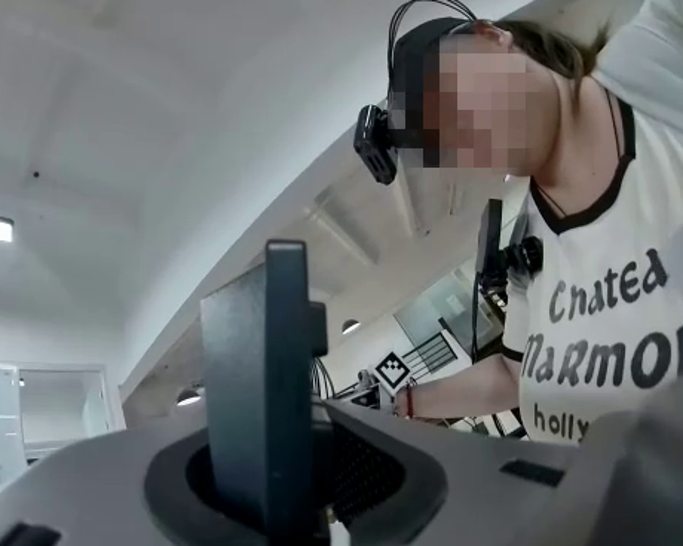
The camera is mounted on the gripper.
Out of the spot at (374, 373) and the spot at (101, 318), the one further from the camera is the spot at (101, 318).
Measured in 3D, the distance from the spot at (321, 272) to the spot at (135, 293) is 4.11 m.
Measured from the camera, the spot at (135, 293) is 1.87 m away.
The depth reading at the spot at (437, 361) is 6.49 m.
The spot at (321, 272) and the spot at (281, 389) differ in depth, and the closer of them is the spot at (281, 389).
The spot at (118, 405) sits 1.39 m from the camera.
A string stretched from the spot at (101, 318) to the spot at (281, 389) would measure 3.44 m.
